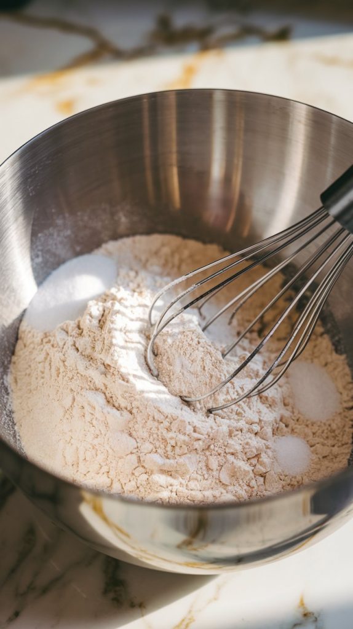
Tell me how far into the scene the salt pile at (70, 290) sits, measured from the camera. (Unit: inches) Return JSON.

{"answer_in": 21.5}

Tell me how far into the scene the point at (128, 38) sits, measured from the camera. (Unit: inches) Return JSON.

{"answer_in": 28.2}

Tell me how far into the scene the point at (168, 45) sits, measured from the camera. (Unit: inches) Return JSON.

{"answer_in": 28.1}

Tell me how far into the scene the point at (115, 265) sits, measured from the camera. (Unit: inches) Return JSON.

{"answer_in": 22.3}

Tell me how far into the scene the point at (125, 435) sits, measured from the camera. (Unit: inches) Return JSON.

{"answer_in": 18.9}

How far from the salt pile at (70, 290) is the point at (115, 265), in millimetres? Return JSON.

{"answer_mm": 36}

